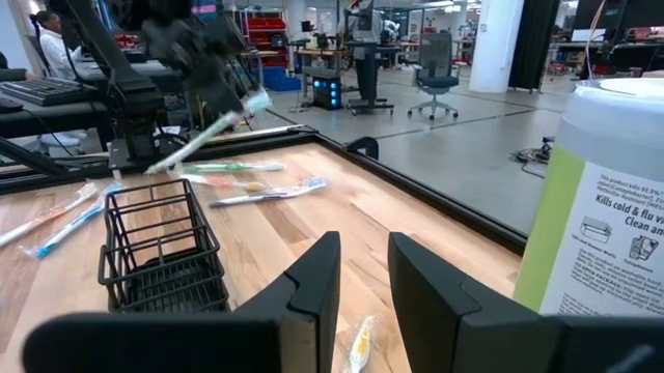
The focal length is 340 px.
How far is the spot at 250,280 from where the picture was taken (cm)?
36.0 centimeters
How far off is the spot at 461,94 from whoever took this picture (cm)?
616.1 centimeters
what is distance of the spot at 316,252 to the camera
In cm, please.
8.7 centimeters
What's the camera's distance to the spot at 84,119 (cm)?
92.6 centimeters
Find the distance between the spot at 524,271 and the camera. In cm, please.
21.0 centimeters
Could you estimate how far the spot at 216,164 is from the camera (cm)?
67.5 centimeters
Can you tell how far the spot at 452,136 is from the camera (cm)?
401.7 centimeters
